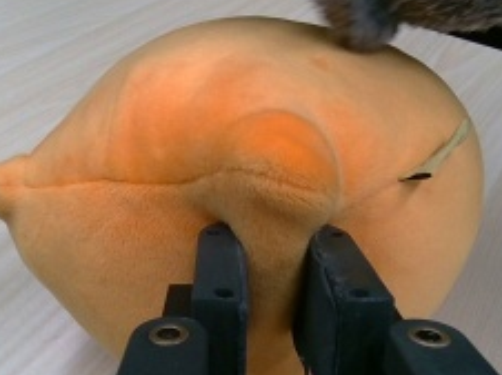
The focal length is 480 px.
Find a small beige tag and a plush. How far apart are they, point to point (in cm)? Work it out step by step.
Small beige tag: pixel (423, 171), depth ≈ 10.2 cm
Plush: pixel (256, 129), depth ≈ 8.7 cm
Gap across the image ≈ 3.7 cm
Depth gap = 10.2 − 8.7 = 1.5 cm
Straight-line distance = √(gap across the image² + depth gap²) = √(3.7² + 1.5²) = 4.0 cm
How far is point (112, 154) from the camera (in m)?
0.10
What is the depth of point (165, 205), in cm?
9.7
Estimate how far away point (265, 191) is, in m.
0.09
